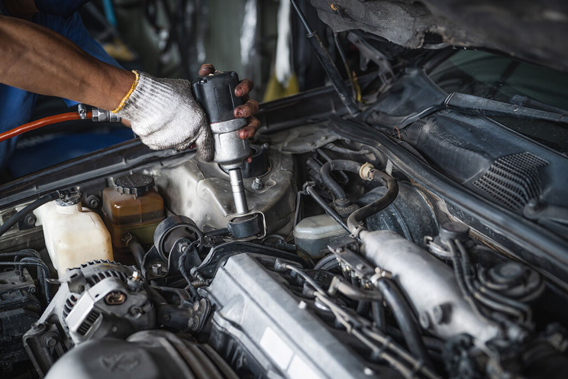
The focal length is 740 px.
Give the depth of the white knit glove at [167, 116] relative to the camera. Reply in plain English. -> Maybe 104 centimetres.
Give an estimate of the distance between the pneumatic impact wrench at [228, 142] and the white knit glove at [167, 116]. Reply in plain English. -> 10 centimetres or so.
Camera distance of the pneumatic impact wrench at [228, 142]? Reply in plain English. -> Estimated at 109 centimetres.
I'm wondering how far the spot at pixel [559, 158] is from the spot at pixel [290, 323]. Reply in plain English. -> Estimated: 42 centimetres.
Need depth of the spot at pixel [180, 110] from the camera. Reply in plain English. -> It's about 104 centimetres away.
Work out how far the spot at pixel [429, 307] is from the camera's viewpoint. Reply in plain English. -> About 86 centimetres from the camera.
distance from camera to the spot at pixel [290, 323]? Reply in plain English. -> It's 87 centimetres away.
